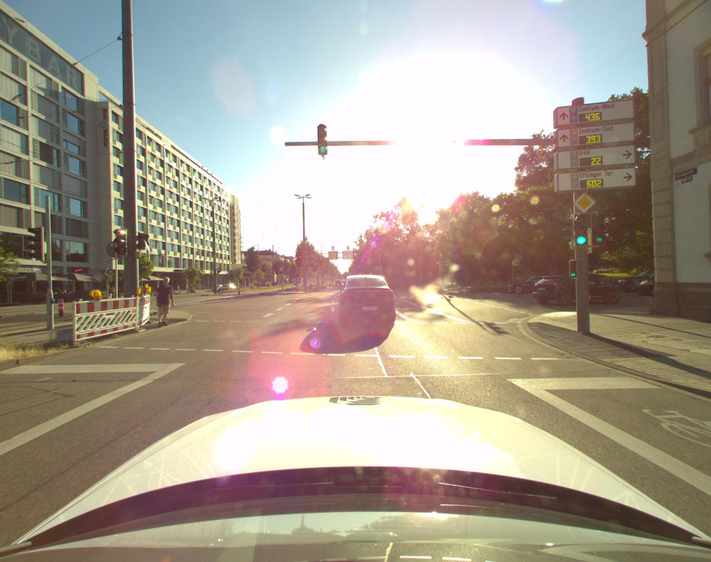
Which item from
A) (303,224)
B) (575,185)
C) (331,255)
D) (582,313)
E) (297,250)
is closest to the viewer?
(575,185)

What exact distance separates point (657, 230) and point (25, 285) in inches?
2446

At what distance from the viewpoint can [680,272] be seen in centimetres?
982

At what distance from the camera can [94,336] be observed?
8070 mm

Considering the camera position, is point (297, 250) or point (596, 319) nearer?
point (596, 319)

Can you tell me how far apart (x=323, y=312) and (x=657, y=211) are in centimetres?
1288

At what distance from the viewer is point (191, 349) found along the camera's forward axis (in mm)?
7080

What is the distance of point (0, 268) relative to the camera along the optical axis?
102 ft

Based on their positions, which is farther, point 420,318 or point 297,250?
point 297,250

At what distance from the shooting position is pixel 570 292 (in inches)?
630

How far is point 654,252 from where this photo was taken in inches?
412

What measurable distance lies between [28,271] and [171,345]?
47.8 metres

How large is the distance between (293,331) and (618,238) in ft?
152

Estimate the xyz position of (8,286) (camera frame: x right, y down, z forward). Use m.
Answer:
(-35.52, 0.60, 31.20)

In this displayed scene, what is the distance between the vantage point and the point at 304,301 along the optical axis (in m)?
22.8

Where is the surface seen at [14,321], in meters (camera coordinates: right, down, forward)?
(-15.32, 1.78, 13.69)

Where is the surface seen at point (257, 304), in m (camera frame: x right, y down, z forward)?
(-6.23, 1.48, 19.68)

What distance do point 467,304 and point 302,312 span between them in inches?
364

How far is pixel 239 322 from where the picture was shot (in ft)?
37.5

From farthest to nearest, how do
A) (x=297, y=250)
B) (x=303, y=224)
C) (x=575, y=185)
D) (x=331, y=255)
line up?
(x=331, y=255) > (x=297, y=250) > (x=303, y=224) > (x=575, y=185)

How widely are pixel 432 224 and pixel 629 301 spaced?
146ft

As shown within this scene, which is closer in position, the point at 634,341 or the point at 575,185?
the point at 634,341

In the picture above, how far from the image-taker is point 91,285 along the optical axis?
4809 centimetres
